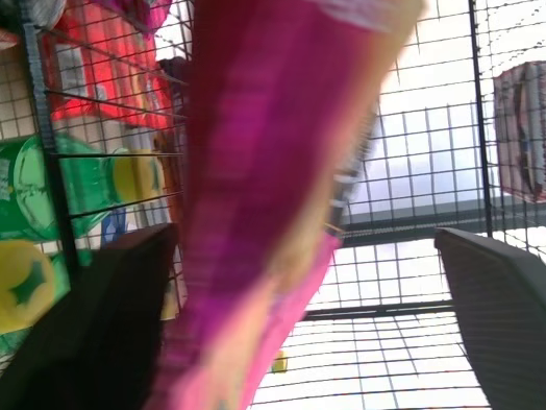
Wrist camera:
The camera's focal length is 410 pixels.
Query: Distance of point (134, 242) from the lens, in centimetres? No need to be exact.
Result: Point (134, 242) sits about 8 cm away.
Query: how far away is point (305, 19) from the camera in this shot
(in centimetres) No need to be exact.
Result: Close to 7 cm.
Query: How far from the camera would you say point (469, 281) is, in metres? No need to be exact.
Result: Looks like 0.09 m.
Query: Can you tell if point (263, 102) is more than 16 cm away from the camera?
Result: No.
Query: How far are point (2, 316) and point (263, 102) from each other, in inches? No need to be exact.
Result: Straight line: 5 in.
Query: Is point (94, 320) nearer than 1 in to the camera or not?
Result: No.
